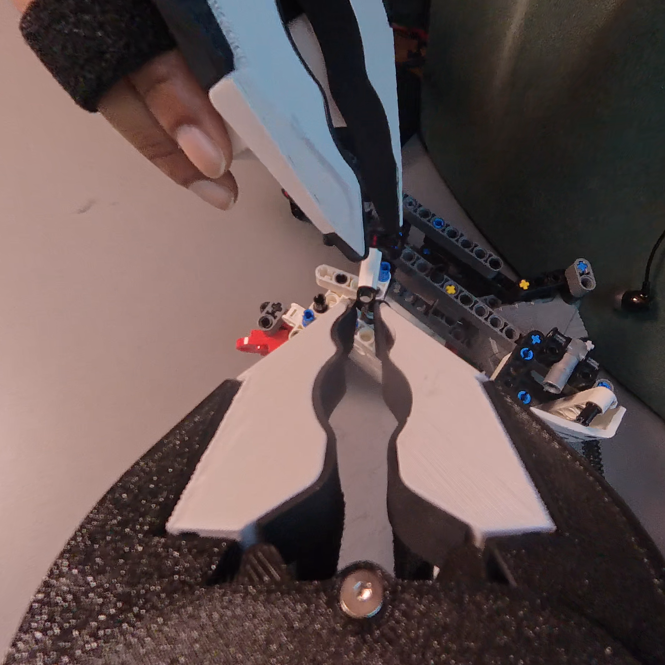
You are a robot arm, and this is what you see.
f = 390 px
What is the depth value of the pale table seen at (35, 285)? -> 20.7cm.
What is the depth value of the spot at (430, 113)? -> 30.8cm.
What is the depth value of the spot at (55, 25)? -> 10.0cm.
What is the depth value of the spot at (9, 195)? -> 23.4cm.
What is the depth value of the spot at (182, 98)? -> 11.3cm.
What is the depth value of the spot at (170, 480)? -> 7.4cm.
